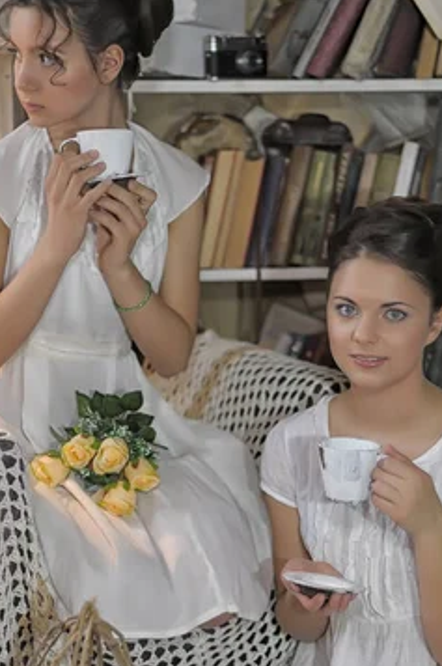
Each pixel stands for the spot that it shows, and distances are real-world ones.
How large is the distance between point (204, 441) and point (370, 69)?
1.04 meters

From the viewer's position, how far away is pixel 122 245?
8.03 feet

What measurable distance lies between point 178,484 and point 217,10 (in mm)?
1232

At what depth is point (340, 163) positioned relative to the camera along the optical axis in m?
3.42

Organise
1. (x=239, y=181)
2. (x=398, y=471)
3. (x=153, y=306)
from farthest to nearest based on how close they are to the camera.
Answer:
(x=239, y=181)
(x=153, y=306)
(x=398, y=471)

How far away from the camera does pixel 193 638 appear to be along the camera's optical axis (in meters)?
2.36

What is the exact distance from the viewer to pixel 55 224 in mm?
2429

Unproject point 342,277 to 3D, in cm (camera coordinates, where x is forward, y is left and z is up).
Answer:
(224, -17, 8)

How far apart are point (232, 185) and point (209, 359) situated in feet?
1.96

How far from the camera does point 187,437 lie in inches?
103

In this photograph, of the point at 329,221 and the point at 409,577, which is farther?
the point at 329,221

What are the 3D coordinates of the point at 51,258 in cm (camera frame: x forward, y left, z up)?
(244, 25, 11)

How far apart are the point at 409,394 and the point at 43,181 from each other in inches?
27.7

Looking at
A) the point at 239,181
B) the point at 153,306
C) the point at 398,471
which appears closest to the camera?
the point at 398,471

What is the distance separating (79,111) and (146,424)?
0.49 metres

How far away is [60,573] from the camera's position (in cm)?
230

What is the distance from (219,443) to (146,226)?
368mm

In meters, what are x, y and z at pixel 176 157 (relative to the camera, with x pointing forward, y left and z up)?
(2.73, 0.07, 0.29)

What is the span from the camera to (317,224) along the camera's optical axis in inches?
134

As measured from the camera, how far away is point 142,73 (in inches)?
128

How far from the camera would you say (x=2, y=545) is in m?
2.27

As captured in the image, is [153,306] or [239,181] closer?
[153,306]

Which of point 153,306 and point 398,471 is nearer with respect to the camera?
point 398,471
